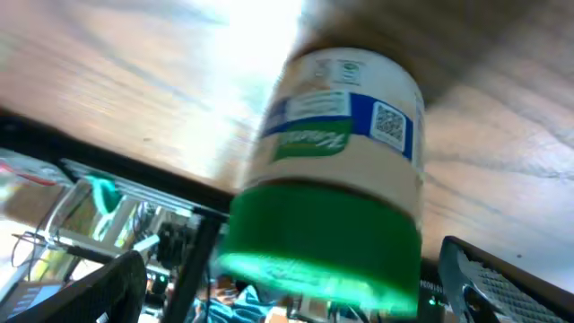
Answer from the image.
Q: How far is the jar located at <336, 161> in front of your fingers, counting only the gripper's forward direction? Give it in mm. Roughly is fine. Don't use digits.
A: Eight millimetres
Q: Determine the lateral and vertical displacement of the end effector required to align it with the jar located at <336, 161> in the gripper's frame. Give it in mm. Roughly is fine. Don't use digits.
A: Right sixteen millimetres, up thirty-four millimetres
